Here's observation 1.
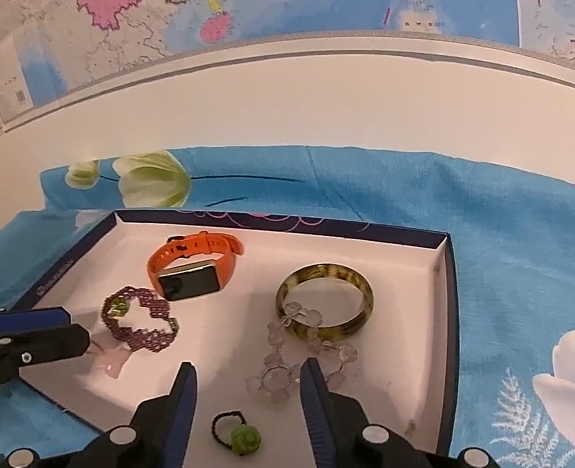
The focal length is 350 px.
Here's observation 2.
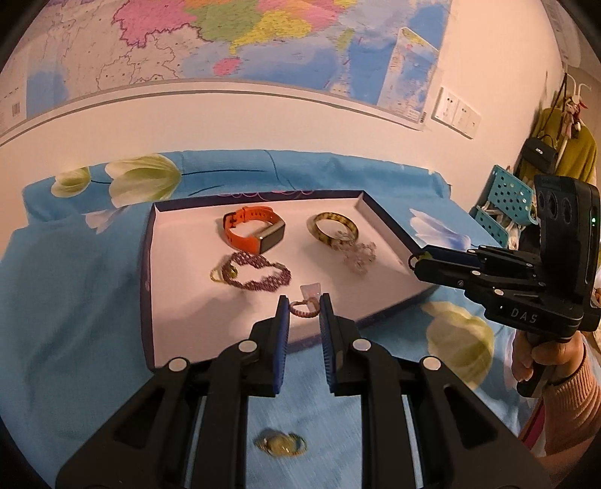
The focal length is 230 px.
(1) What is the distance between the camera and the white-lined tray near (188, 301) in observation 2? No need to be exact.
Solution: Around 178 mm.
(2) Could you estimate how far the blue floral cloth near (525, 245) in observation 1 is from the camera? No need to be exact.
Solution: Maybe 262 mm.
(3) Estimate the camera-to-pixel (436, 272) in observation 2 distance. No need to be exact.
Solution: Its depth is about 152 mm.
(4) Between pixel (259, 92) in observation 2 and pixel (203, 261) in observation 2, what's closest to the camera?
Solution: It's pixel (203, 261) in observation 2.
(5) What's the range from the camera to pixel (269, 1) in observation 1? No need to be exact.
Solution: Roughly 265 mm from the viewpoint.
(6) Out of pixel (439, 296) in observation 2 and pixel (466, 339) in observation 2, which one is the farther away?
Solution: Pixel (439, 296) in observation 2, it's more distant.
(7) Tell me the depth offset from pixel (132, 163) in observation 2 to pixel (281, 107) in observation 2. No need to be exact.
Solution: 59 mm behind.
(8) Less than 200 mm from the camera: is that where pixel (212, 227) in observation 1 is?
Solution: no
